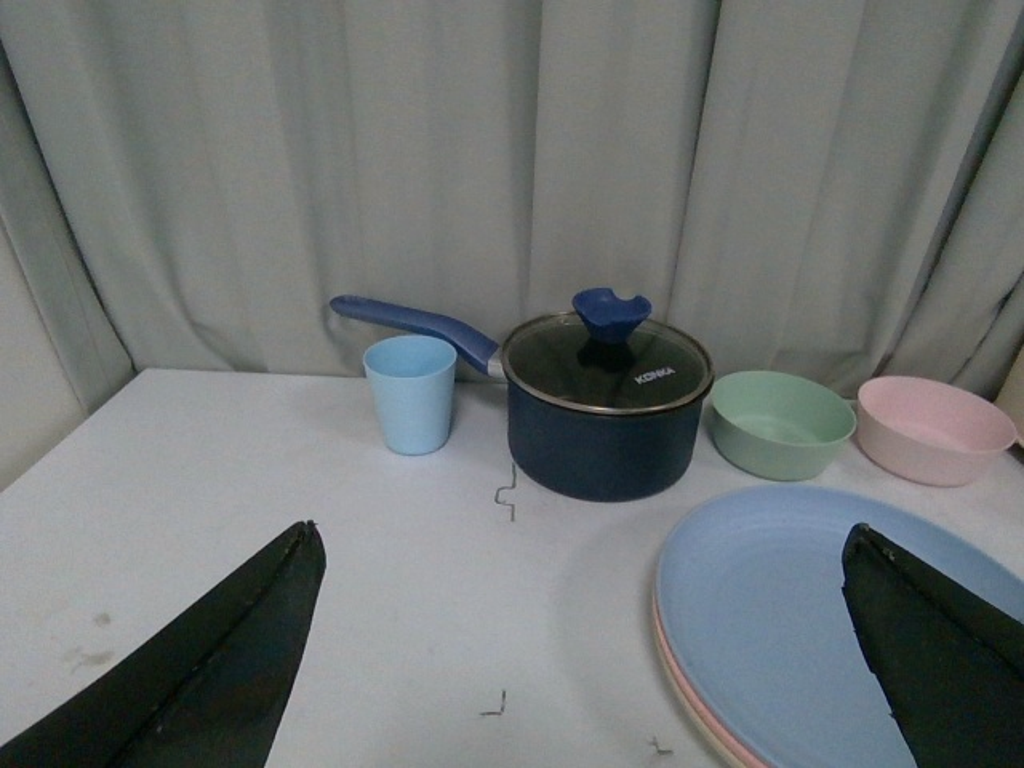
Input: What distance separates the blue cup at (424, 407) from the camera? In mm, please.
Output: About 520 mm
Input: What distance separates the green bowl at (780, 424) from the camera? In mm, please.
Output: About 592 mm
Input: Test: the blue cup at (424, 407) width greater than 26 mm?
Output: Yes
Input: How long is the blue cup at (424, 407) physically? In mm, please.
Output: About 102 mm
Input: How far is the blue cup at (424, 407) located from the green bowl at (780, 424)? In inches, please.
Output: About 13 in
